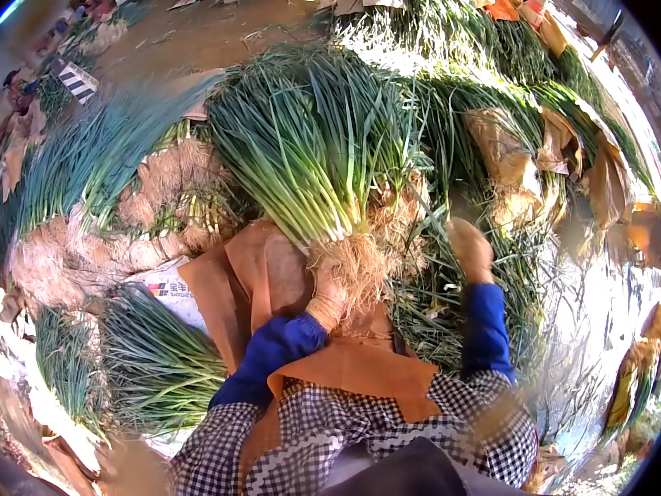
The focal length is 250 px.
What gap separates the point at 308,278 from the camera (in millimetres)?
499

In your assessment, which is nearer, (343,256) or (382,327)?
(343,256)

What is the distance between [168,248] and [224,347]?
0.373m

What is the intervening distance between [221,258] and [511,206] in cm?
99.3

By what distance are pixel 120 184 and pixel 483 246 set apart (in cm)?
96.6

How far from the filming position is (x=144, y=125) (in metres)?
0.567

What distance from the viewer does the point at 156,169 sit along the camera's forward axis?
570 mm

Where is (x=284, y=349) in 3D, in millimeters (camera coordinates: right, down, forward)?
(-77, 174, 405)

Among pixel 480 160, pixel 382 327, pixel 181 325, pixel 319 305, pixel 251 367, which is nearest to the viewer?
pixel 251 367

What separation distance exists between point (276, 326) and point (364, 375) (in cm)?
19.7

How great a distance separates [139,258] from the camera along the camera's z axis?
637 mm

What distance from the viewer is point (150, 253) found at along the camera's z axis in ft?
2.096

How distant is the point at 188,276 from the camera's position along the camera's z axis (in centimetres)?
54.9

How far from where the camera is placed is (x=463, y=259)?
461 millimetres

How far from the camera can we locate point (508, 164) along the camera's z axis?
0.715 m

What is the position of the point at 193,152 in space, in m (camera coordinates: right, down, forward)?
(-0.383, -0.273, 0.604)

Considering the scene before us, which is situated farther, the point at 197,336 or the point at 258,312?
the point at 197,336

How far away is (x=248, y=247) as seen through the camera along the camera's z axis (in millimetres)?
492

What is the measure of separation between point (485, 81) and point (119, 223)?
165.6cm

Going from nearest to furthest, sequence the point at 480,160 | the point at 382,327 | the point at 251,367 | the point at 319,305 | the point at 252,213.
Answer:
the point at 251,367 < the point at 319,305 < the point at 382,327 < the point at 252,213 < the point at 480,160

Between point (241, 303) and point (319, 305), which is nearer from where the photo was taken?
point (319, 305)

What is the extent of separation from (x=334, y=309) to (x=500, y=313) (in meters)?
0.331

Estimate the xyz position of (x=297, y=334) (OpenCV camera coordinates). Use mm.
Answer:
(-57, 150, 419)
